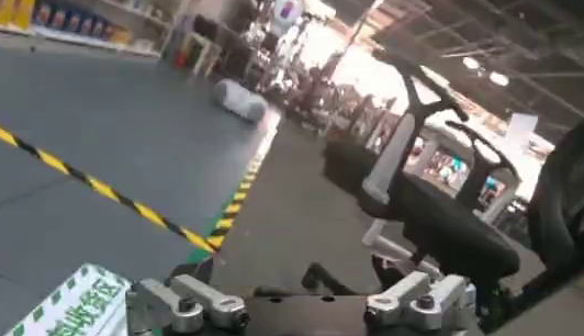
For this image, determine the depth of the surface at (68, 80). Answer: roughly 1.879 meters
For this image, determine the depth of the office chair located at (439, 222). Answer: roughly 0.781 meters
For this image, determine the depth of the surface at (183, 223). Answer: roughly 1.246 meters
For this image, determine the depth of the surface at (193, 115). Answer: roughly 2.620 meters
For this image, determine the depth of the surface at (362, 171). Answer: roughly 0.823 meters
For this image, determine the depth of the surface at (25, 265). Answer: roughly 0.735 meters
